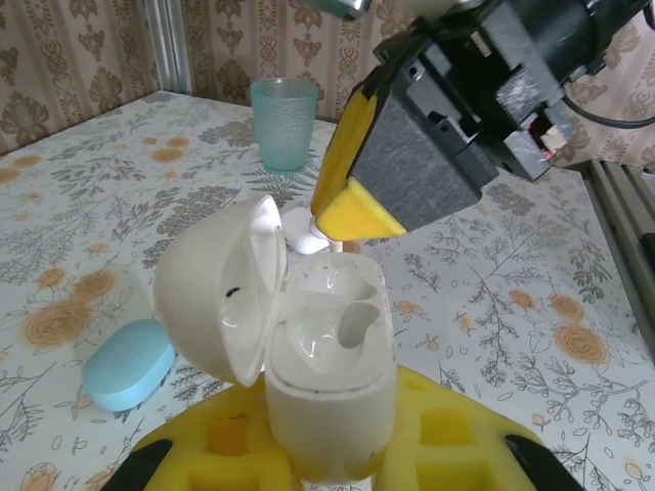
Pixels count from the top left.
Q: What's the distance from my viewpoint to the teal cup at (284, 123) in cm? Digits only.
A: 44.8
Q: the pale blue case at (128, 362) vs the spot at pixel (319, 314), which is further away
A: pale blue case at (128, 362)
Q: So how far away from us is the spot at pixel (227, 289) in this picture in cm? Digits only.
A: 6.2
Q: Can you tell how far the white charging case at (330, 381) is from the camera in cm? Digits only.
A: 5.5
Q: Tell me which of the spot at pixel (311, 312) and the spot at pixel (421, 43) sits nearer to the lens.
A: spot at pixel (311, 312)
